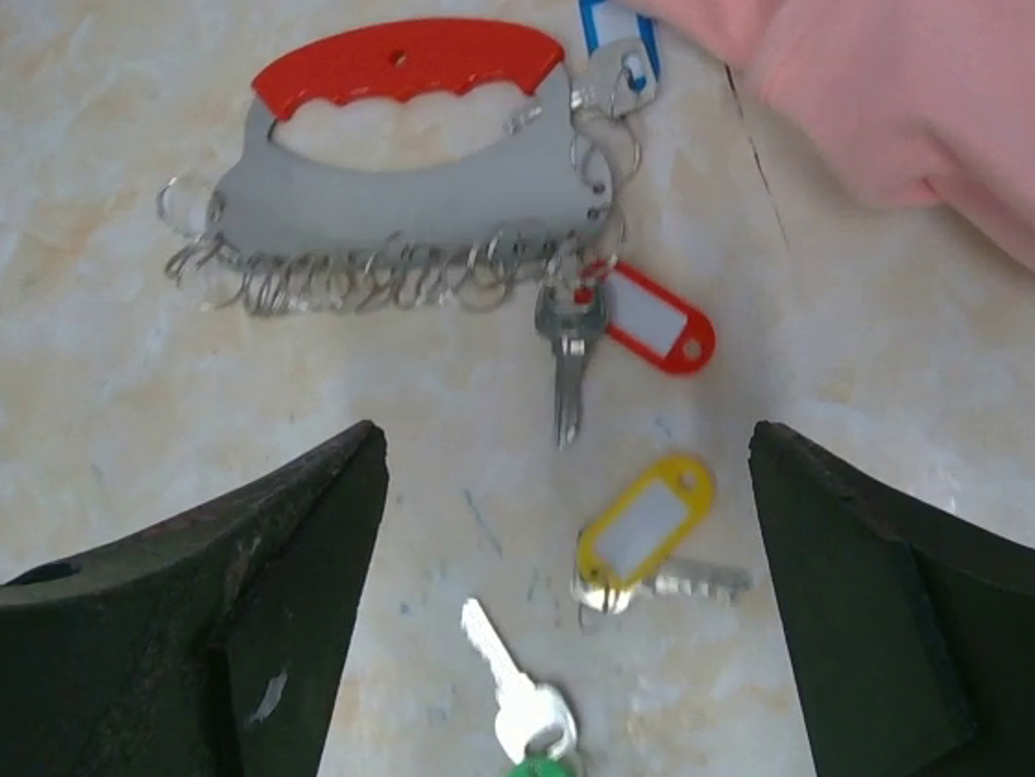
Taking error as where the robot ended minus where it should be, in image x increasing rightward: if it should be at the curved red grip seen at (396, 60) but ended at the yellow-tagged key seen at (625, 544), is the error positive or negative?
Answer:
positive
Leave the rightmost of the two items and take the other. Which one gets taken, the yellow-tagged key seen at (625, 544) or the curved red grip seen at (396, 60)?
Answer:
the curved red grip
